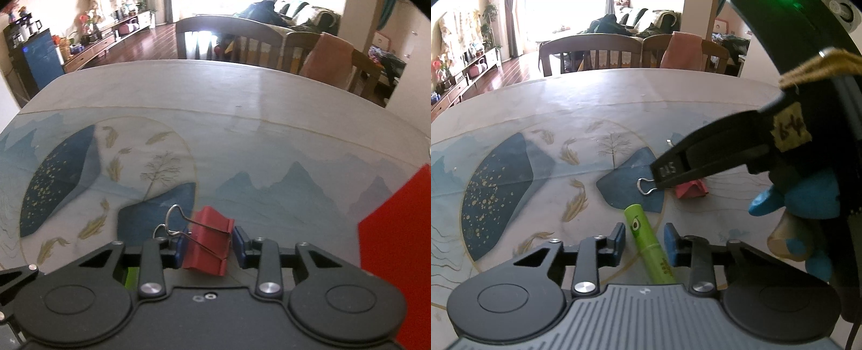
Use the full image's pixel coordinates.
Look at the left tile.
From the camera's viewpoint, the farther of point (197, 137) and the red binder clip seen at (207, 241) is point (197, 137).
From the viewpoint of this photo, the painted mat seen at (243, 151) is 222 mm away.
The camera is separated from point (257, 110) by 265 mm.
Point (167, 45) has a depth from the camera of 2407 mm.
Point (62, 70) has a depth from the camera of 1557 mm.
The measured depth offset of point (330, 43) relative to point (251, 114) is 269 mm.
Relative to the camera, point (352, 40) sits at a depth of 1060 mm.
